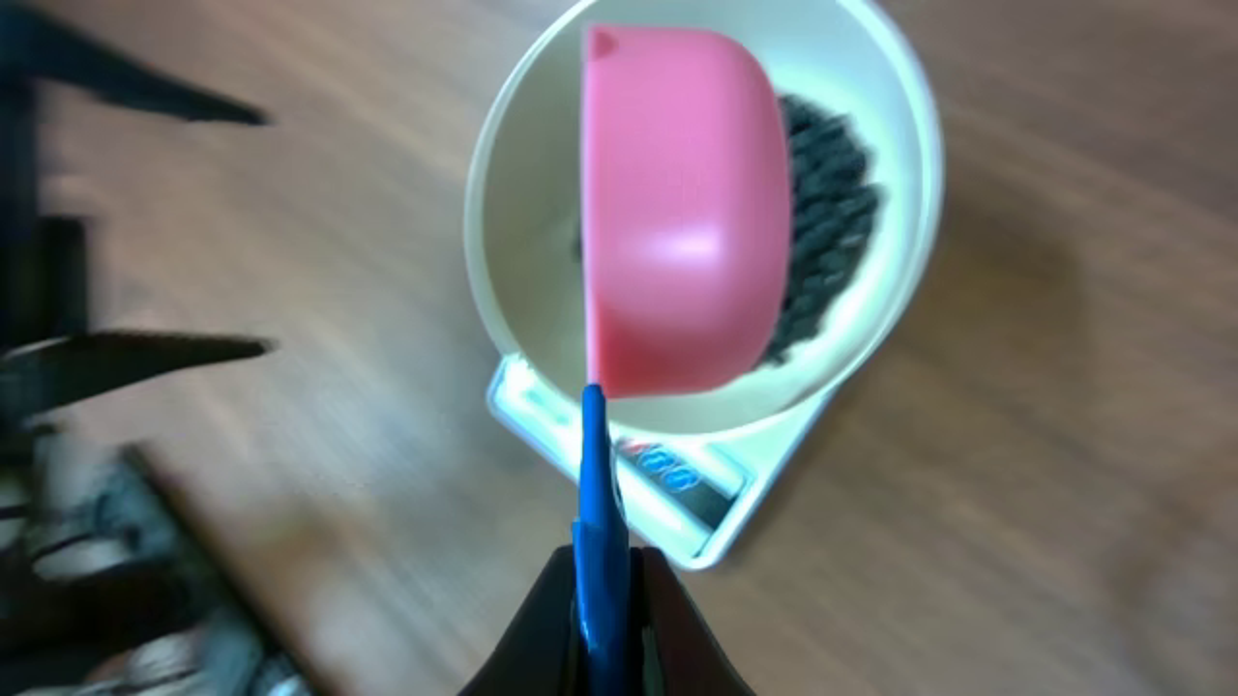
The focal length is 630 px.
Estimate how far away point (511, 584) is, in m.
0.373
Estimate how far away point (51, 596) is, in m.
0.404
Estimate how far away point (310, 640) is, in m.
0.451
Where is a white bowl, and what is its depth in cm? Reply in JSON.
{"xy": [826, 45], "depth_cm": 21.4}
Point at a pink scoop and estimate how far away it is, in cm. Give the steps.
Pixel: (685, 173)
Edge pixels: (583, 211), (790, 211)
Span in pixels = 790 - 583 = 207 px
Physical span ≈ 3.9 cm
Distance = focal length · physical span / span in pixels = 630 · 3.9 / 207 = 11.9 cm
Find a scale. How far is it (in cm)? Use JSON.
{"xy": [693, 482], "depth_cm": 29.9}
